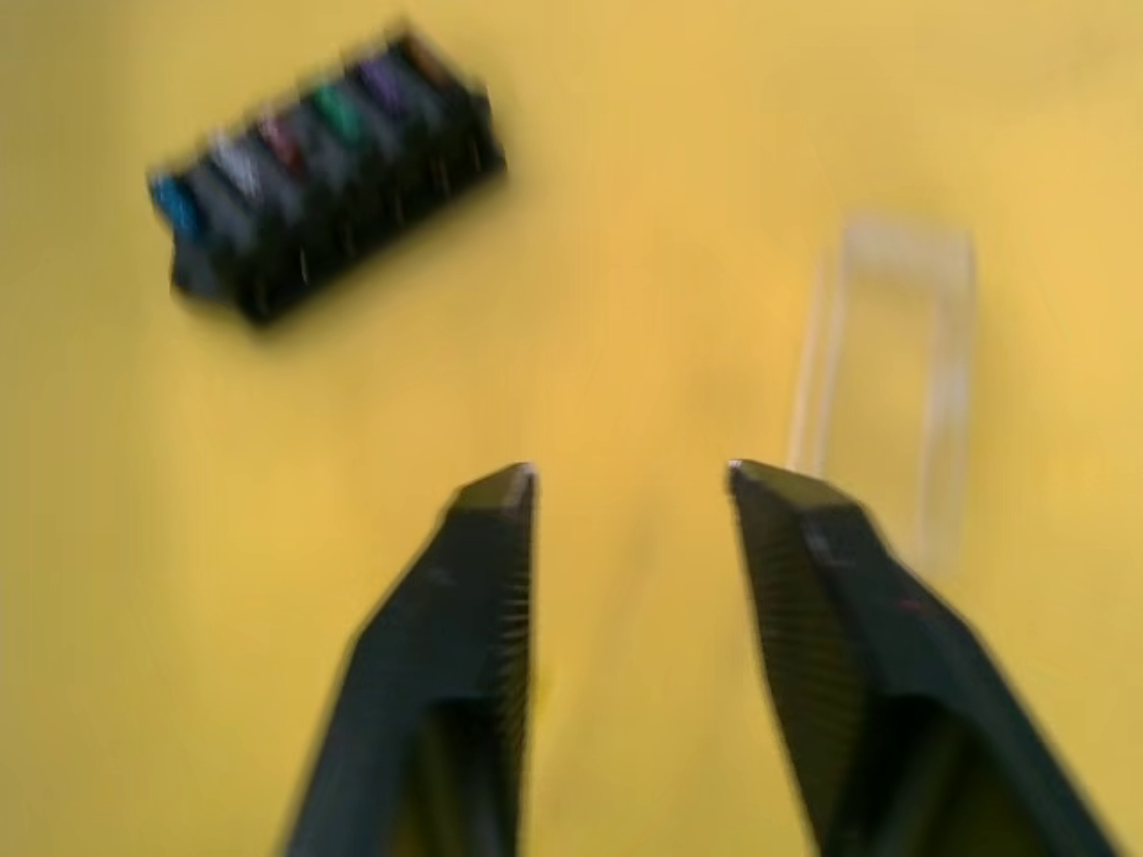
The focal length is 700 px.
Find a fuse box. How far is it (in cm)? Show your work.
Location: (318, 165)
Edges: (171, 272), (483, 87)
Apparent size = sqrt((483 - 171)**2 + (272 - 87)**2) = 363 px
Real size ~ 10.0 cm
Distance = focal length * real size / apparent size = 700 * 10.0 / 363 = 19.3 cm
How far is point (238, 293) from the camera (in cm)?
18.5
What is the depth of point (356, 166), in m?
0.186
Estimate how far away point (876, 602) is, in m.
0.064
